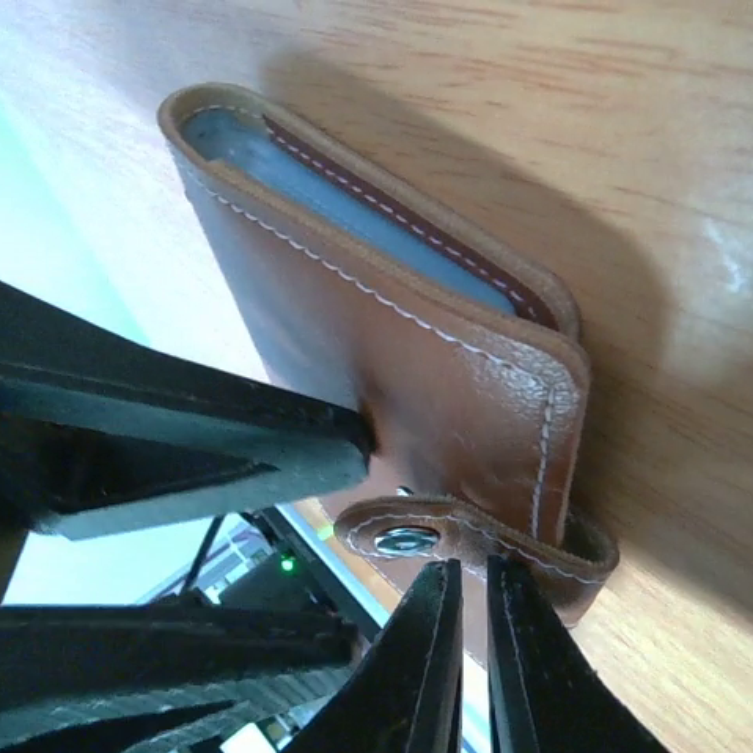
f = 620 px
(1) Is the card holder at pixel (387, 310) on the left or right of the gripper as seen in the photo?
Solution: Left.
